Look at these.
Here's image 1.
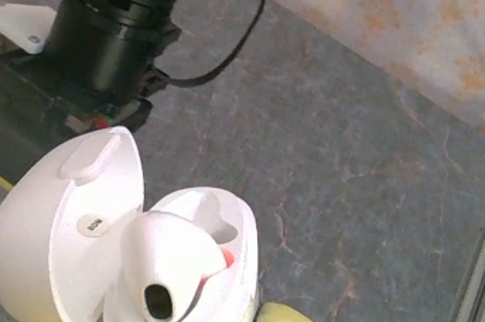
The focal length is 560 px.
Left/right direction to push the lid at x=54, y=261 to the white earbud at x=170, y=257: right.
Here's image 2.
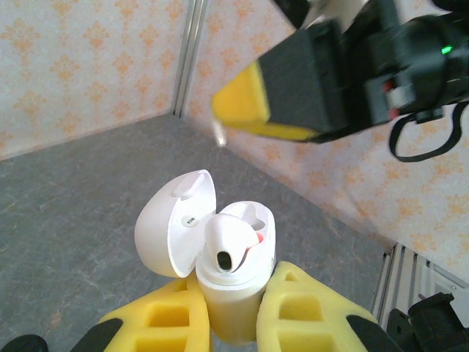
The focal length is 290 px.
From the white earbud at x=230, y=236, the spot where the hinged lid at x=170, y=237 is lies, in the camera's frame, 1.5 cm to the left, 0.0 cm down and 0.1 cm back.
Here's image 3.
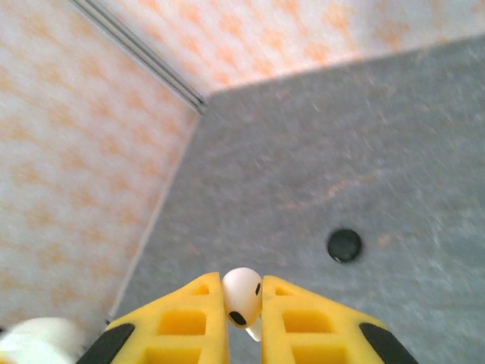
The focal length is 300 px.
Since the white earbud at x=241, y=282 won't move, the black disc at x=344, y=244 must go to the left in the image to meet it.
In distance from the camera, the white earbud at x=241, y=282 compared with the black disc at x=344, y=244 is closer.
